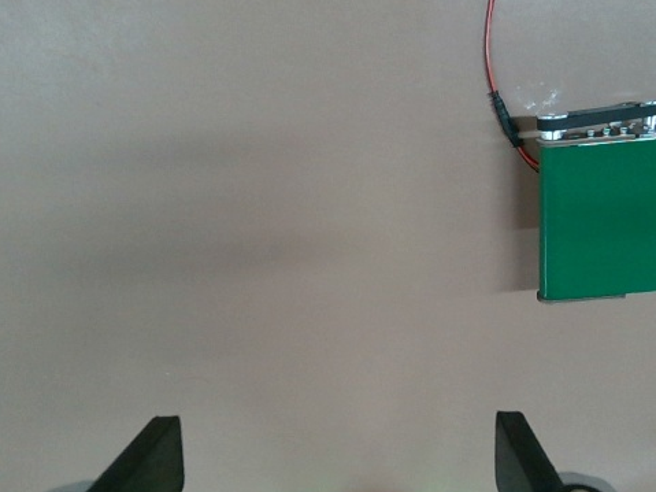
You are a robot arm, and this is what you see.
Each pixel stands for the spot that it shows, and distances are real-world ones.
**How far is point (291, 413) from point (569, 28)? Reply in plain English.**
The distance of point (291, 413) from point (569, 28) is about 52.1 cm.

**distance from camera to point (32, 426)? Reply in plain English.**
The range from the camera to point (32, 426) is 69.1 cm.

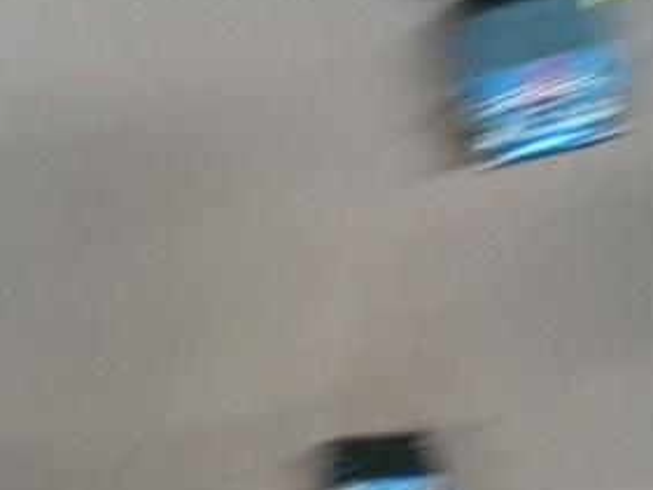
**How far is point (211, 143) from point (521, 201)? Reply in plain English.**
The distance of point (211, 143) from point (521, 201) is about 9.2 cm.

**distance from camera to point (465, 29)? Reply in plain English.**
The range from the camera to point (465, 29) is 23.3 cm.

